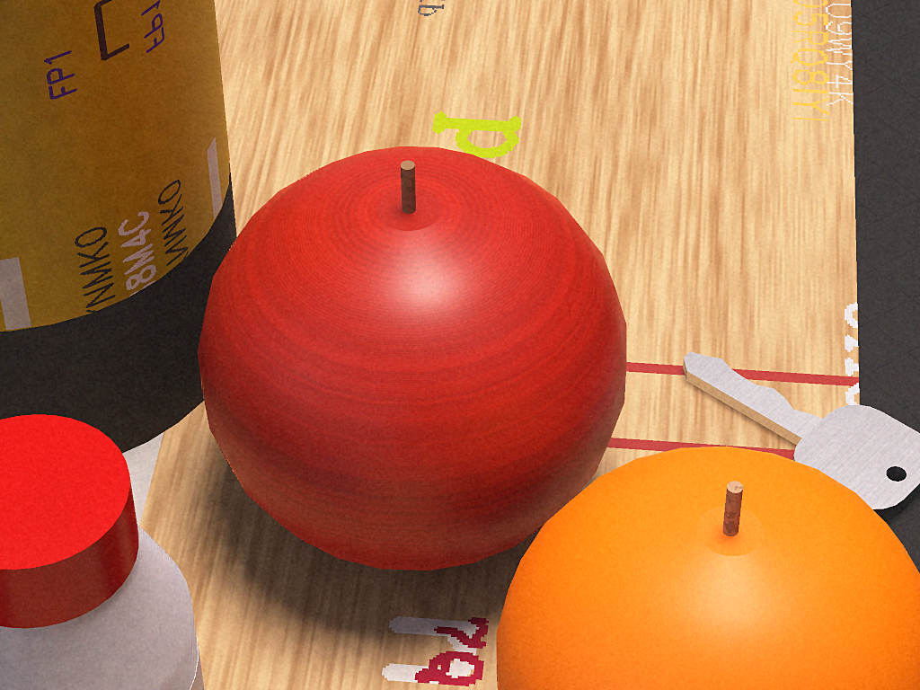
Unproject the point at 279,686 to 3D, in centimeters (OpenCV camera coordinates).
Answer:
(-3.3, 6.3, 44.8)

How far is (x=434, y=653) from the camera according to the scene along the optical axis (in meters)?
0.453

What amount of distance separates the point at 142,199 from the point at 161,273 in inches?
0.79

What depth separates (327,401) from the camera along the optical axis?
1.379 ft

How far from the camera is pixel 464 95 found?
571 mm

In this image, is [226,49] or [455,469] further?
[226,49]

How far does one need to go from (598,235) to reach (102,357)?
0.122 m

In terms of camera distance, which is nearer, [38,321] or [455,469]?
[455,469]

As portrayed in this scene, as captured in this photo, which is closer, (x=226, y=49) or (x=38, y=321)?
(x=38, y=321)

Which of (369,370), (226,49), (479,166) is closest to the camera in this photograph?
(369,370)

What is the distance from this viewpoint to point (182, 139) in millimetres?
455

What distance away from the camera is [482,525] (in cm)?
43.3

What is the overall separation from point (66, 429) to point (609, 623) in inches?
3.51

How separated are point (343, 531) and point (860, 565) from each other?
97mm

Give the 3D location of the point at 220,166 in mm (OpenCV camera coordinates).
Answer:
(-47, -35, 478)

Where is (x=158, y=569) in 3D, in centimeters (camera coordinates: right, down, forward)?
(-4.5, 3.4, 36.7)

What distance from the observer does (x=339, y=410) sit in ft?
1.378

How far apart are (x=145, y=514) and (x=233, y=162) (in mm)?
107

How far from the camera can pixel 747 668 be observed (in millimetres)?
372

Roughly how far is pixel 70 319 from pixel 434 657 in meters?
0.093

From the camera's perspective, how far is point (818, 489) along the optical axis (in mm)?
396

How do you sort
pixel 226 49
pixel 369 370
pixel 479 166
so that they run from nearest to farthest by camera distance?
pixel 369 370 → pixel 479 166 → pixel 226 49

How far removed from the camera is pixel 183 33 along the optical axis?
0.442 metres
